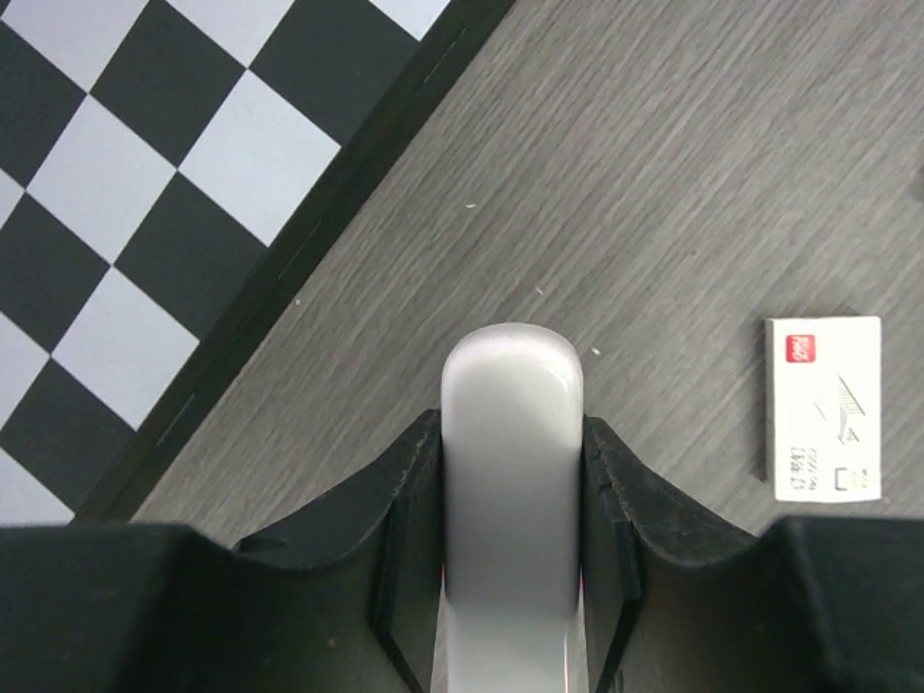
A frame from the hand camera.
To fit around the small white box at x=825, y=350, the fingers should spread 1.2 inches.
The small white box at x=825, y=350 has a depth from the camera of 7.0 inches.
Taking its longest dimension, the small white box at x=825, y=350 measures about 2.1 inches.
